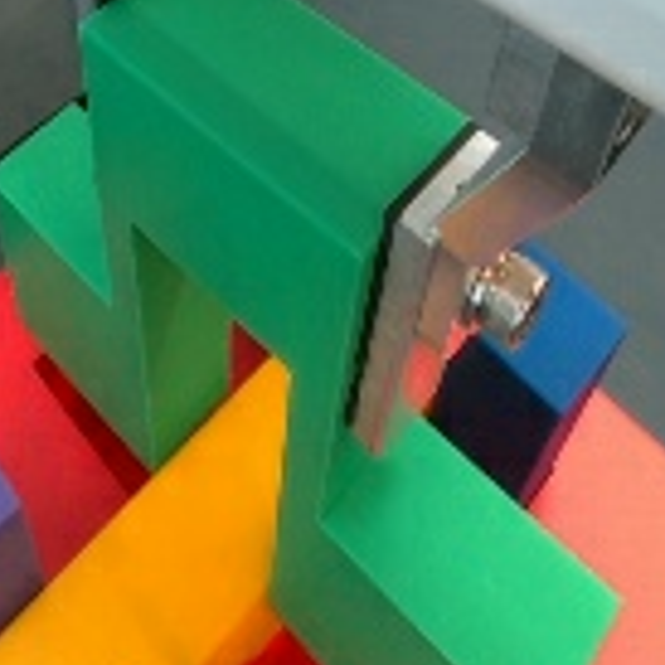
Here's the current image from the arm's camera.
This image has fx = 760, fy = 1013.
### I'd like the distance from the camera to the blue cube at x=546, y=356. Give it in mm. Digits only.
194

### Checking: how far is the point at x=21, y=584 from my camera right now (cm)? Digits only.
16.9

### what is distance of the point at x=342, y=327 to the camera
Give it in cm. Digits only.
12.1

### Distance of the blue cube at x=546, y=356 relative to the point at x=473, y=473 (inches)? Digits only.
1.5

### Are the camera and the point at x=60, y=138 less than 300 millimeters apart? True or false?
True

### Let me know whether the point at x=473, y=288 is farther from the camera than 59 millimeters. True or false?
True

